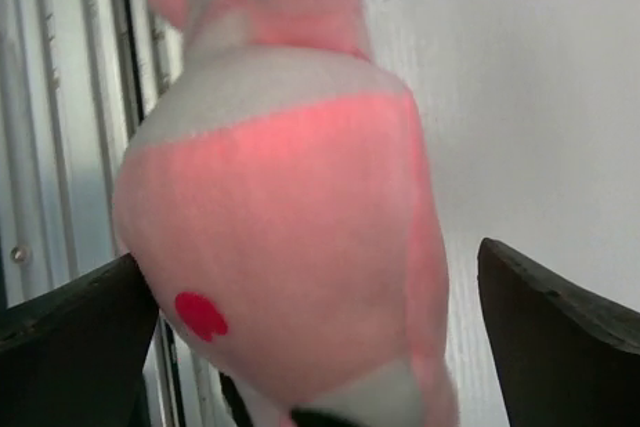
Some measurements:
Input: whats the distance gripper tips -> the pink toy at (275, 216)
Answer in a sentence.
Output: The pink toy at (275, 216) is located 4.6 cm from the end effector's fingertips.
